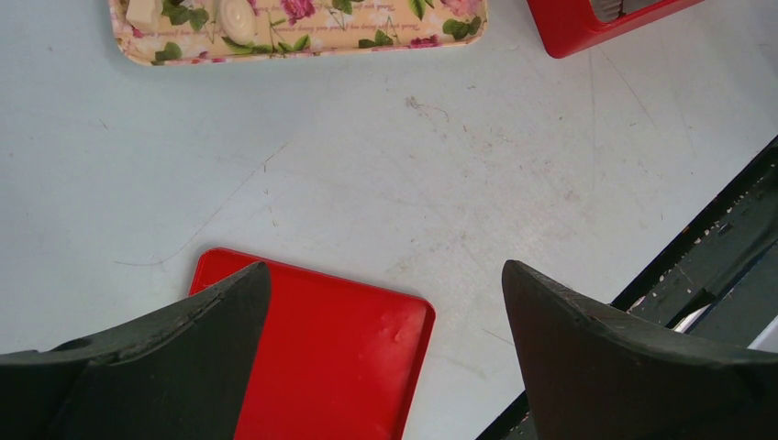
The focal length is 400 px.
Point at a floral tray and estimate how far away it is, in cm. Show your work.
Position in the image: (306, 27)
Opposite edges: (114, 32), (482, 32)
Span in the image = 482 - 114 = 368 px
Real span: about 29.2 cm
Depth = focal length * real span / span in the image = 400 * 29.2 / 368 = 31.7 cm
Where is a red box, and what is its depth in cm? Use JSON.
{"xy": [571, 29], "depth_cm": 32.4}
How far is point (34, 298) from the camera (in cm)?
30.5
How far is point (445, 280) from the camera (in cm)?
35.3
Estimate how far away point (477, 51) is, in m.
0.352
